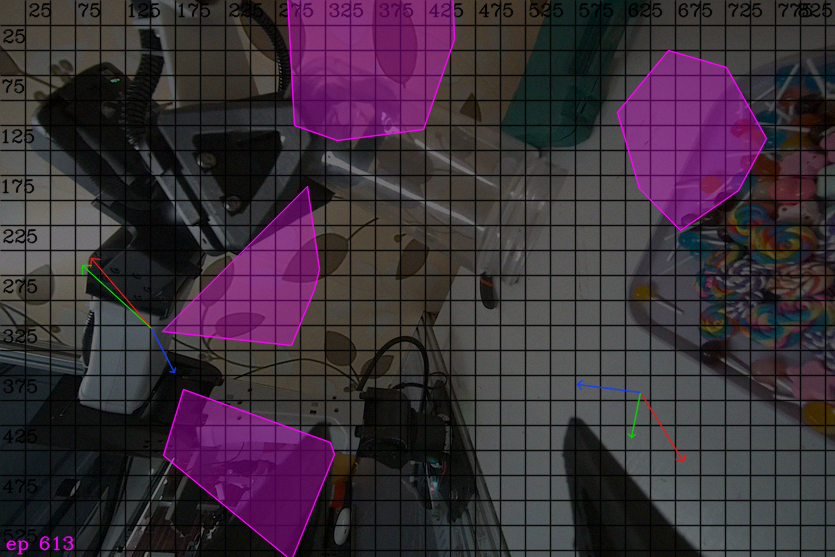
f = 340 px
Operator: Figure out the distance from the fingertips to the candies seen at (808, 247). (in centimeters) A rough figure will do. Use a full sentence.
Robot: The gap from the gripper tips to the candies seen at (808, 247) is around 25 centimetres.
